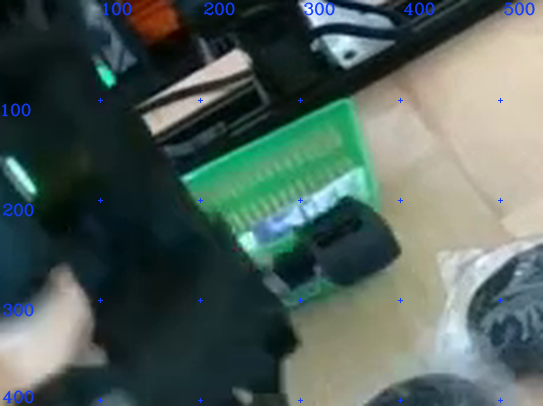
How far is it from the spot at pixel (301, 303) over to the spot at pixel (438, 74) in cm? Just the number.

22.0

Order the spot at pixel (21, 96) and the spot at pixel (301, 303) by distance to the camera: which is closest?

spot at pixel (21, 96)

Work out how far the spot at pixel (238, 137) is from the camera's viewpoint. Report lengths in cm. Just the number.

63.5

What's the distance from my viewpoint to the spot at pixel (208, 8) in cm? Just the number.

58.0

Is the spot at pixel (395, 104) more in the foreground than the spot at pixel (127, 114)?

no

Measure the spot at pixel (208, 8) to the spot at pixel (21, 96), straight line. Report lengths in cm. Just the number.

32.5

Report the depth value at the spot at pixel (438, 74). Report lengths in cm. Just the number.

60.2

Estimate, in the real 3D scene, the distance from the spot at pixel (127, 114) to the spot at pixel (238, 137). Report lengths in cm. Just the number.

31.7

